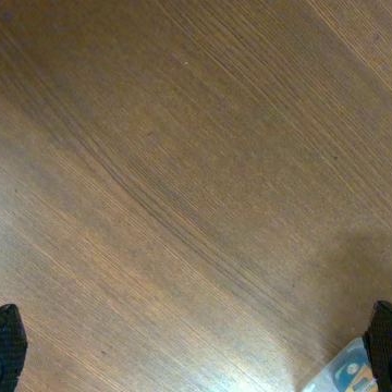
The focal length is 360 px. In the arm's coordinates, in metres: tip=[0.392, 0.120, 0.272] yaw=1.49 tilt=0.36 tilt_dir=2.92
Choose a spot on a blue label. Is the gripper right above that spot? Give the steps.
Blue label: pixel (345, 374)
Going straight down, the gripper lands at: (183, 201)
Offset right in the image ≈ 0.180 m
Offset up in the image ≈ -0.186 m
Image right, in the arm's axes = (cos(yaw), sin(yaw)) = (cos(1.49), sin(1.49)) = (0.081, 0.997)
Image up, in the arm's axes = (-sin(yaw), cos(yaw)) = (-0.997, 0.081)
Move = offset right × image right + offset up × image up = 0.180 × (0.081, 0.997) + (-0.186) × (-0.997, 0.081) = (0.200, 0.164) m
Target = tip + move = (0.392, 0.120) + (0.200, 0.164) = (0.592, 0.284) m
Length of the move = √(0.200² + 0.164²) = 0.259 m
Lined up (within 0.02 m)? 0.259 ≥ 0.02, so no
